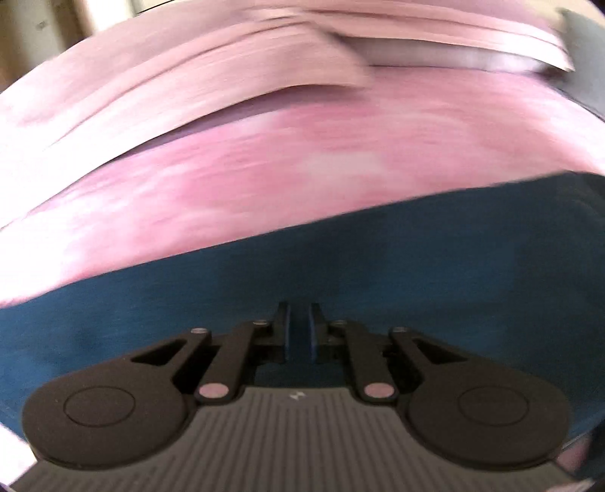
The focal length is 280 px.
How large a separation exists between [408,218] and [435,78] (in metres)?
0.352

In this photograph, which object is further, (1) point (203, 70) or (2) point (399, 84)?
(2) point (399, 84)

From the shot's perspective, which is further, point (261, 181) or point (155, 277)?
point (261, 181)

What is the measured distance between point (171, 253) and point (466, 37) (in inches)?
21.29

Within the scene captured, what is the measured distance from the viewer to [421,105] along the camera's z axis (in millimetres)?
309

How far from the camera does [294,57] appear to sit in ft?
0.869

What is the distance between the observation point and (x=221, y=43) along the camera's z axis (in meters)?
0.241

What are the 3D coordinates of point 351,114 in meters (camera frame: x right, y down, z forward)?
(0.064, -0.153, 0.300)

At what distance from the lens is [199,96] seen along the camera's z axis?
270 mm

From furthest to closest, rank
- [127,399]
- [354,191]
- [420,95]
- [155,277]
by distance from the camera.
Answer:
[420,95], [354,191], [155,277], [127,399]

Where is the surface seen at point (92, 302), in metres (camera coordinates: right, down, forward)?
(-0.157, 0.043, 0.177)

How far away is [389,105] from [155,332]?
34.2cm

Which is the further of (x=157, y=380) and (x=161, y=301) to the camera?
(x=161, y=301)

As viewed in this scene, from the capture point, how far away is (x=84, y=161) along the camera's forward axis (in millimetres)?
261

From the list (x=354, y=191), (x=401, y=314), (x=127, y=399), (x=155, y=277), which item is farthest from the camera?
(x=354, y=191)

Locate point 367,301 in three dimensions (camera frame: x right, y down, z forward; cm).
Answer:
(4.2, 3.1, 16.1)

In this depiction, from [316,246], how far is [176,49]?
0.266 metres

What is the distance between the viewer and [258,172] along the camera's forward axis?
0.253 m

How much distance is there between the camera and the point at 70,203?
27.3cm

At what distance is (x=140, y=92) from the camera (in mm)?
243

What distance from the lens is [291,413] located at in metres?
0.055

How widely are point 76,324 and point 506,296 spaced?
0.306 metres

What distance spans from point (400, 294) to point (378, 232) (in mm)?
46
